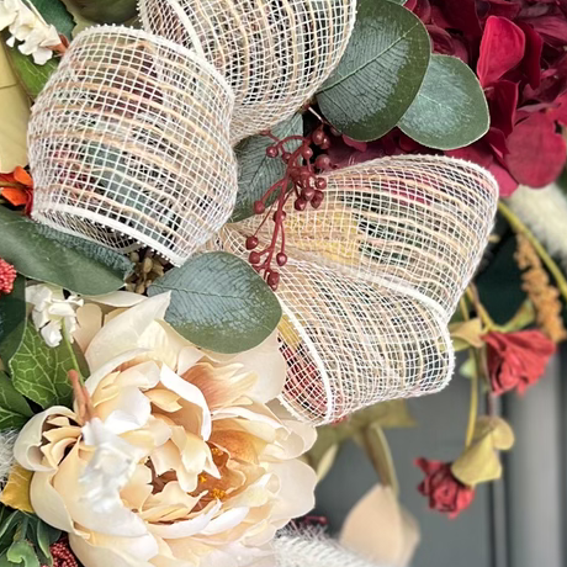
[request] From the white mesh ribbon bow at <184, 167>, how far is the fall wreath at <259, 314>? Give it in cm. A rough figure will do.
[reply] approx. 5 cm
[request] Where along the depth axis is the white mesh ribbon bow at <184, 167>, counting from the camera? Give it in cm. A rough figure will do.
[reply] approx. 60 cm
